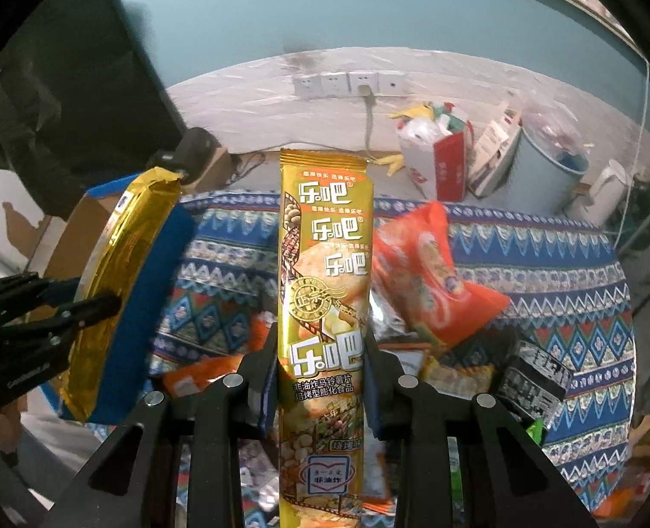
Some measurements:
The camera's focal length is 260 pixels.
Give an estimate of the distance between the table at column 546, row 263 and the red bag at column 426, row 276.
18 cm

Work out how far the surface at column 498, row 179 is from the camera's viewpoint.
67 cm

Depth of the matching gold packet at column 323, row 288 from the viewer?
10 cm

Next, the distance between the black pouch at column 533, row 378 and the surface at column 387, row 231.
21 cm

